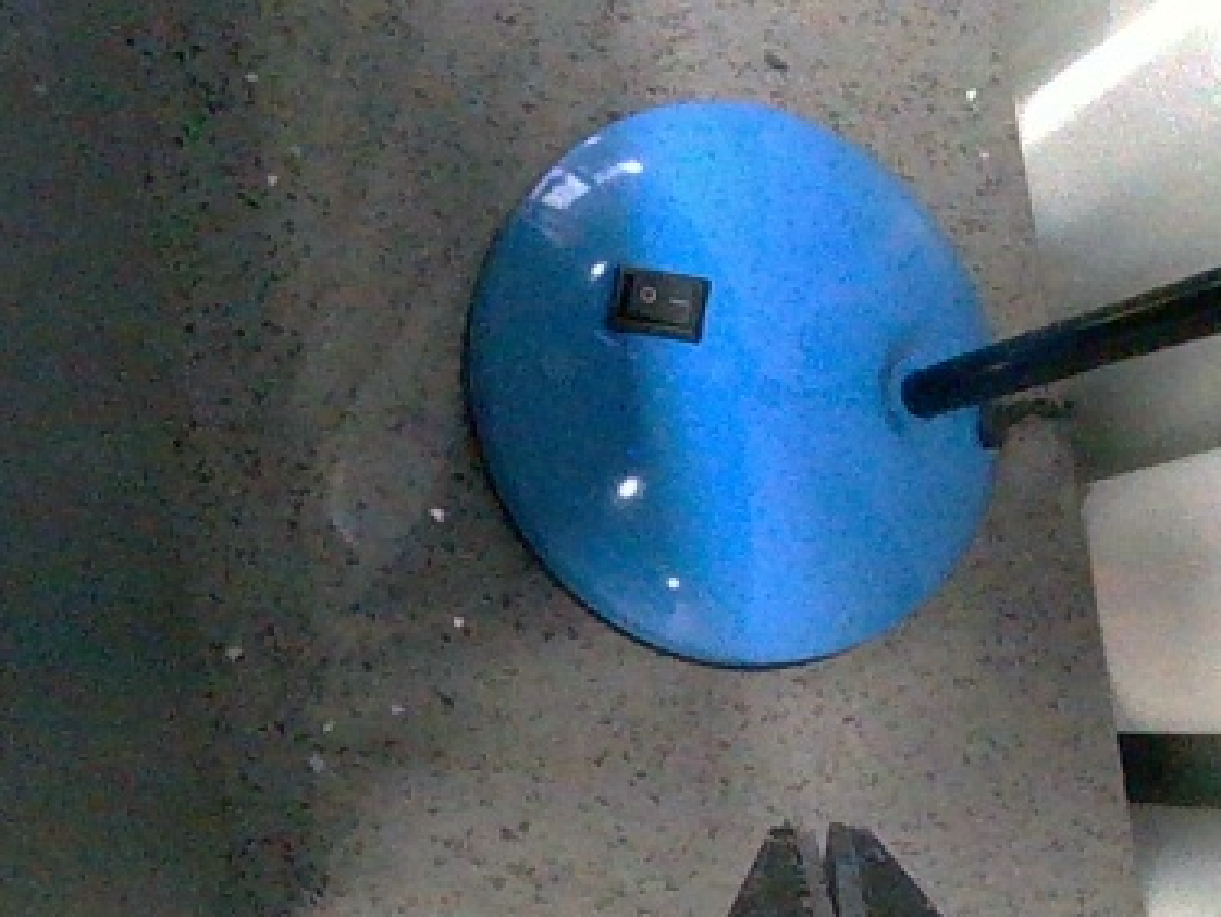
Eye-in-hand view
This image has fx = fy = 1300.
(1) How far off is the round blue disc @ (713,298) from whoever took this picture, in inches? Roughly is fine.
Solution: That's 12 in.
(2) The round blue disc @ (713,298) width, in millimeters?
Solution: 104 mm or so.
